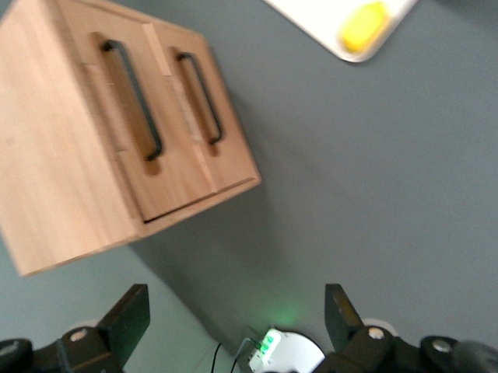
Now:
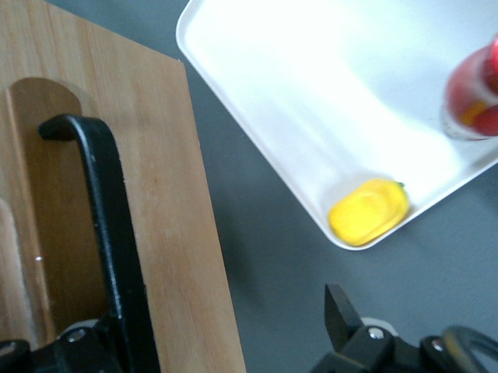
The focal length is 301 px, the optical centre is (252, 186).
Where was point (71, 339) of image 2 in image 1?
on the gripper
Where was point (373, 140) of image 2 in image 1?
out of view
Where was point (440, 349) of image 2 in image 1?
on the gripper
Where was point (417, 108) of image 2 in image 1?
out of view
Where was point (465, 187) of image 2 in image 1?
out of view
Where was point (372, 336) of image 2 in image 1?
on the gripper
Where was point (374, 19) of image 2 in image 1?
out of view
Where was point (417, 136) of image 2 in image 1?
out of view
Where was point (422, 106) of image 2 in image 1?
out of view
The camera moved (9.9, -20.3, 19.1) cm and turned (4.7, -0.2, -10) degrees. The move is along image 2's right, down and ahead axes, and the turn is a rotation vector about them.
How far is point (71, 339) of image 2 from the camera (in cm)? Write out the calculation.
Match in image 1: it moves with the camera, so can't triangulate
Estimated depth ≈ 9.5 cm
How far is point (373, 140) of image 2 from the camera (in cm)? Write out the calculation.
Match in image 1: out of view, so can't triangulate
Estimated depth ≈ 31.1 cm
